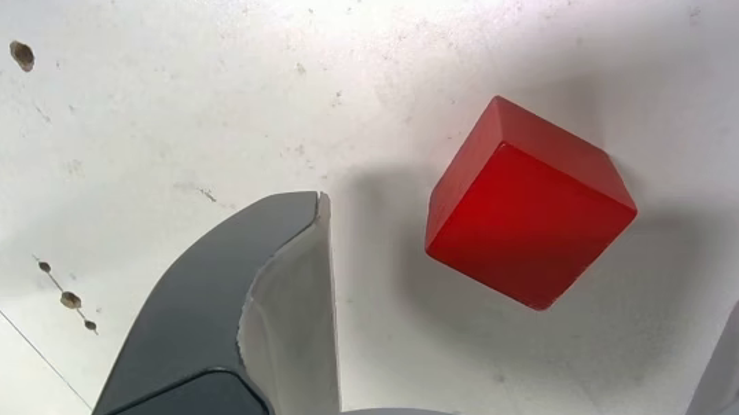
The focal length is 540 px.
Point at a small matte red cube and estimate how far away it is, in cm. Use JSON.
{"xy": [529, 204], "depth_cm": 14.0}
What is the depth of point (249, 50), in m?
0.175
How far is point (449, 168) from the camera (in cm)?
17.7
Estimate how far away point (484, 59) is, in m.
0.161
